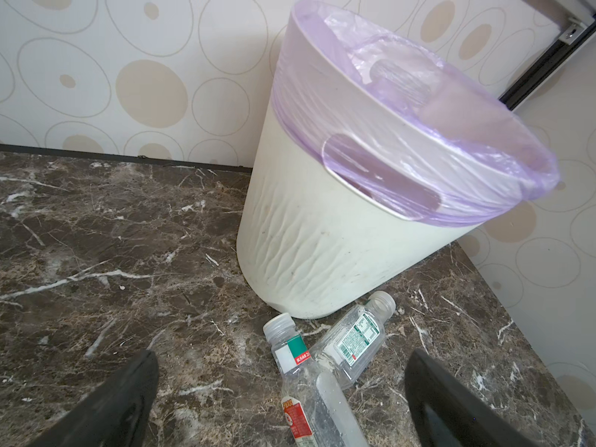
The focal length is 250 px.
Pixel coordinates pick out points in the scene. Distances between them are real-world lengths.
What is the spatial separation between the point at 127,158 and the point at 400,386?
56.6 centimetres

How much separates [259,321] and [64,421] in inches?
11.95

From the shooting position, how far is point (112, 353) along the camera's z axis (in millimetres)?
263

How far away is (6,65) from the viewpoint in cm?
30.2

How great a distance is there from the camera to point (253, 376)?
1.012 ft

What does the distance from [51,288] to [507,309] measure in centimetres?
90.2

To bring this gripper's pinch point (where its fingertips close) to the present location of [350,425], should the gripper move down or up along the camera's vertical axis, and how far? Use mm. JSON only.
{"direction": "down", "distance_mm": 148}

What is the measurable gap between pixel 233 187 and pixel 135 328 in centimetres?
27.4

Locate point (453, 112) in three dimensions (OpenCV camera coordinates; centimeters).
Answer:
(19.3, -13.0, 32.8)

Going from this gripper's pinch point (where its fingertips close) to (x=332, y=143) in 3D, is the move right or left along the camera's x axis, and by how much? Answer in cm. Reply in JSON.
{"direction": "right", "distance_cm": 3.1}

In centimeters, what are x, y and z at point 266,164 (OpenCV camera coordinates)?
(-3.2, -5.5, 24.9)

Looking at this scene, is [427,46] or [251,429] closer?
[251,429]

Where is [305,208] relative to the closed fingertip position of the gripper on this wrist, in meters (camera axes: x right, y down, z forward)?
(0.013, -0.063, 0.130)

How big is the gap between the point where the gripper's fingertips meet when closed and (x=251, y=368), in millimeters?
256

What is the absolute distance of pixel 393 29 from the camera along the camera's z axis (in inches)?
17.36

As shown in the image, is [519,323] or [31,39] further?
[519,323]

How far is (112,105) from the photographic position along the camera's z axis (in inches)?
15.02

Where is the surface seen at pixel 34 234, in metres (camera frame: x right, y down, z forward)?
(-0.337, 0.013, 0.295)

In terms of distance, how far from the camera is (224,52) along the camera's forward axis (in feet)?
1.253

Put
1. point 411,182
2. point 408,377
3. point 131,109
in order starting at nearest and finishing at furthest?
1. point 408,377
2. point 411,182
3. point 131,109

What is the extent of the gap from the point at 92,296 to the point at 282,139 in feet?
0.941

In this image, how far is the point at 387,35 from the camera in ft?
1.061

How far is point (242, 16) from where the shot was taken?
1.167ft

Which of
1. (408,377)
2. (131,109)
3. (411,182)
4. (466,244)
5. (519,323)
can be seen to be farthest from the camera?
(466,244)

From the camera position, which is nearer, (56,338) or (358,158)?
(358,158)

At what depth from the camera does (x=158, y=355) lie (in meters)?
0.280

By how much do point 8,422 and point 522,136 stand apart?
0.545m
